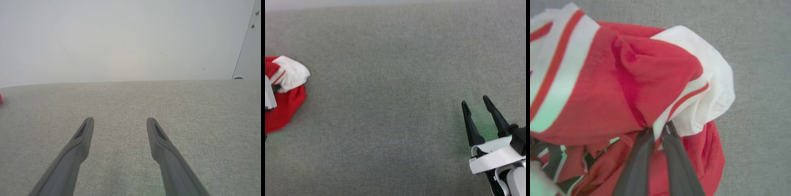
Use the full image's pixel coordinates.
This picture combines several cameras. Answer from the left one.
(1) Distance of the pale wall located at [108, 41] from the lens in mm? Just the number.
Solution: 497
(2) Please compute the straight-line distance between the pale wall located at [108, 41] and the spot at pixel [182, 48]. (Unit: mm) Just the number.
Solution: 260
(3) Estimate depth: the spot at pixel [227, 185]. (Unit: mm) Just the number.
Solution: 122
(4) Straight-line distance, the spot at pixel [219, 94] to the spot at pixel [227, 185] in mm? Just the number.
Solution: 174
